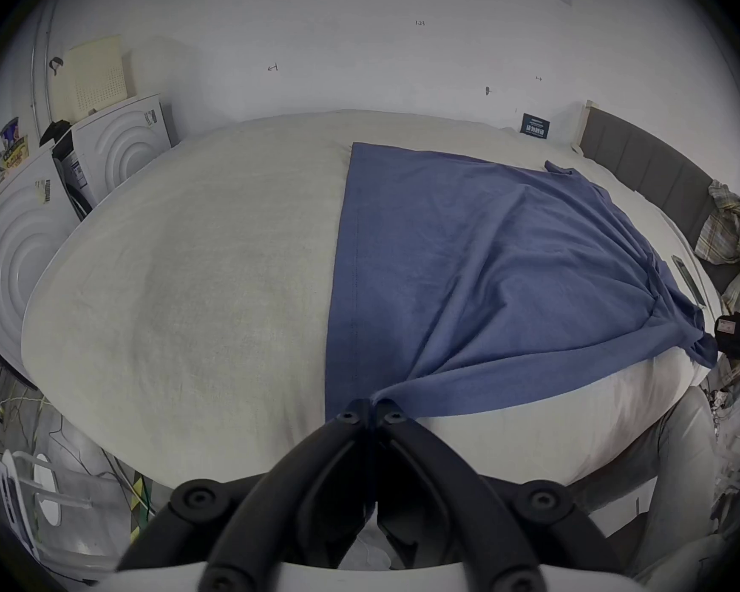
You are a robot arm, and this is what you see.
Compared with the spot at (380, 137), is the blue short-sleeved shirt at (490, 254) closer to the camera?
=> Yes.
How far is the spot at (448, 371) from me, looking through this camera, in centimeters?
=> 13.5
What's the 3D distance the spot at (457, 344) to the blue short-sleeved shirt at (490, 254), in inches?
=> 4.3
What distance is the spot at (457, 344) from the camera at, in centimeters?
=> 15.9
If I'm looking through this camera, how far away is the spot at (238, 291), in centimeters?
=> 19.0
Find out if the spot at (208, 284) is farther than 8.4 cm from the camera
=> Yes.
